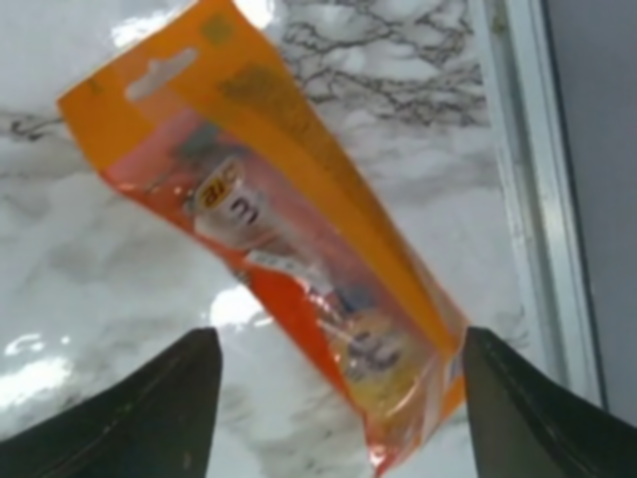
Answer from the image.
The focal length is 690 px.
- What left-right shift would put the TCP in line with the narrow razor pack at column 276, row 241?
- 2.2 centimeters left.
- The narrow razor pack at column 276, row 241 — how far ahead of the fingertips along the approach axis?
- 6.3 centimeters.
